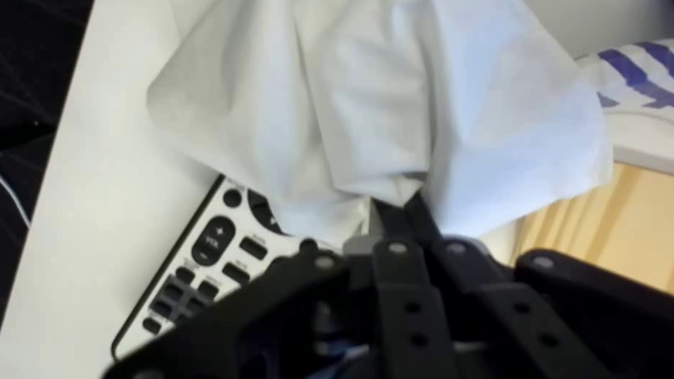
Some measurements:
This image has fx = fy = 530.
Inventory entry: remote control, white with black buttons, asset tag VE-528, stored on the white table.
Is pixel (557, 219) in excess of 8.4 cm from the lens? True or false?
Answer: True
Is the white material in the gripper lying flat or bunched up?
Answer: It is bunched up and creased where the gripper pinches it.
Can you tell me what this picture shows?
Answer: A black robotic gripper holds a white cloth or tissue above a white surface, with a remote control partly hidden beneath it.
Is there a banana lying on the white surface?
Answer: No, there isn't.
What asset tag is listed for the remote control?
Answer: The remote control's asset tag is VE-528.
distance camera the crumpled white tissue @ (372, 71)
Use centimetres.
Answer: 15.2 cm
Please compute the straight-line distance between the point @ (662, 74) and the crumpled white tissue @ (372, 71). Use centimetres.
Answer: 10.1 cm
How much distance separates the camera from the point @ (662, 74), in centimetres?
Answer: 18.1 cm
